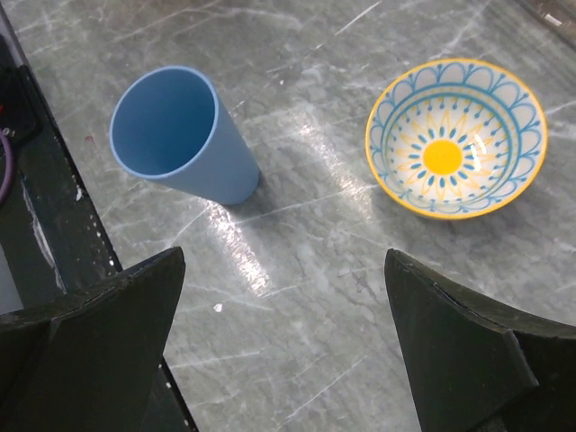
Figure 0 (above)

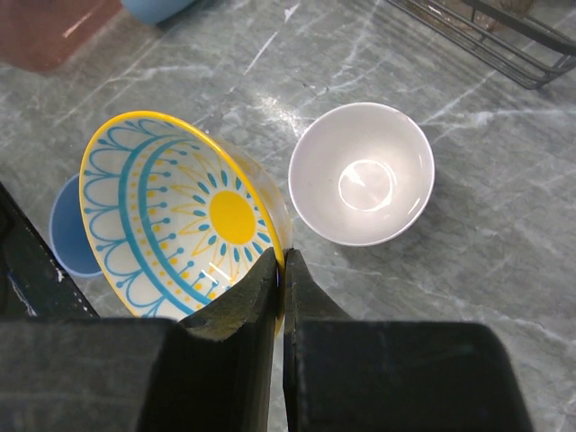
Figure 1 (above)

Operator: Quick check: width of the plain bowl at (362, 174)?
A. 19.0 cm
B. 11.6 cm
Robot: B
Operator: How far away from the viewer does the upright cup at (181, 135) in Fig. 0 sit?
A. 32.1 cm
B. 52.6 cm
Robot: A
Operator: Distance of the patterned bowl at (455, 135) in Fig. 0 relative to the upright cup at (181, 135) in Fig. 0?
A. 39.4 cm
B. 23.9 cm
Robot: B
